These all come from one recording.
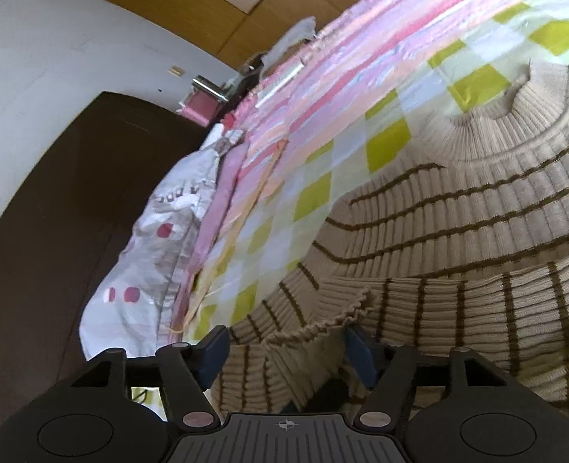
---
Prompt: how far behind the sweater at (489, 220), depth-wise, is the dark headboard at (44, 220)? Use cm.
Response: 63.7 centimeters.

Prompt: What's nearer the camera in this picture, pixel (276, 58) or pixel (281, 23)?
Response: Pixel (276, 58).

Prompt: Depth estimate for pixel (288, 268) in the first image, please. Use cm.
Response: 32.2 centimeters.

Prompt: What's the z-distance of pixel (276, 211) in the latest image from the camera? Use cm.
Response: 43.4 centimeters.

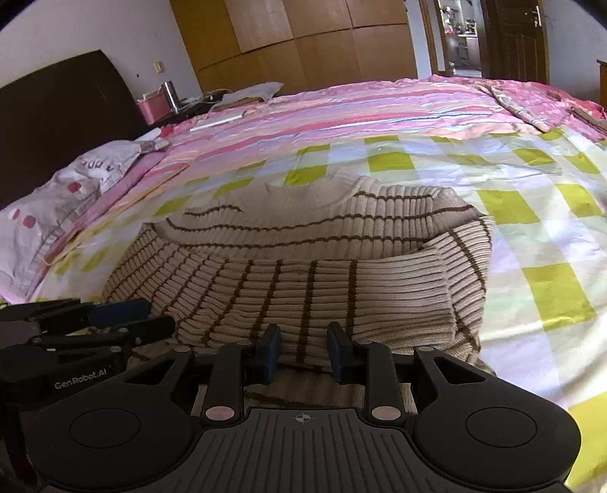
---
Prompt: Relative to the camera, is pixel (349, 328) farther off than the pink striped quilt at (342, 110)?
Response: No.

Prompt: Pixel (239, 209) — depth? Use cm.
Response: 32.0 centimeters.

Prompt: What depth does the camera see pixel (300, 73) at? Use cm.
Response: 178.6 centimeters.

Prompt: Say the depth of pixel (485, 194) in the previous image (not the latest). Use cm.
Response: 16.3 centimeters.

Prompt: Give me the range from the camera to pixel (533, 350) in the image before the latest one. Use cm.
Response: 9.7 centimeters.

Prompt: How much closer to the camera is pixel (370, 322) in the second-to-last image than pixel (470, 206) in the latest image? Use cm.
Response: 4.8 centimeters.

